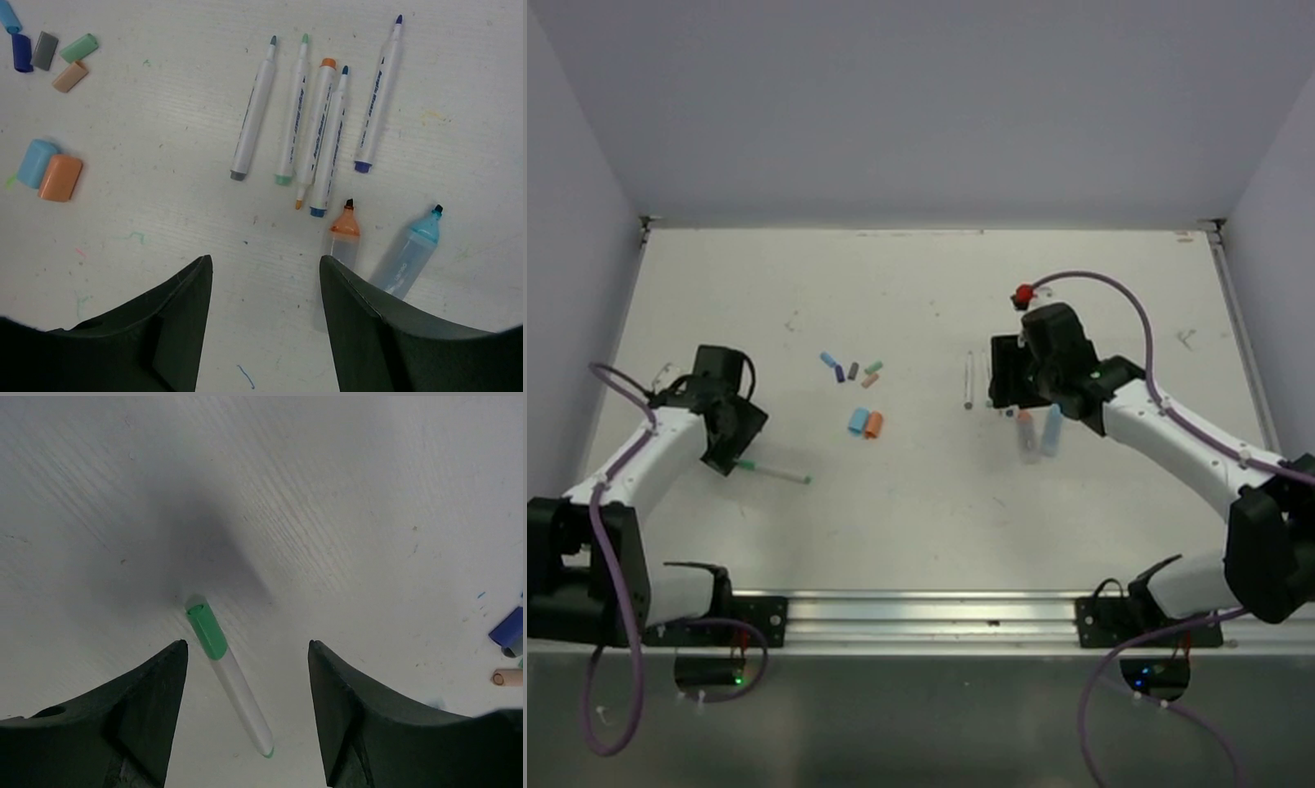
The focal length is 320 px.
In the pointing direction, the distance still to close between the jaws and the peach cap at <507, 677> is 3.2 cm.
In the pointing direction, the distance still to close between the jaws and the dark blue cap at <508, 629> is 4.9 cm.
Measured left/right from the fingertips, the dark blue cap at <508, 629> sits 18.0 cm to the right.
I need to move sideways to line up with the peach cap at <507, 677>, and the move is 19.4 cm to the right.
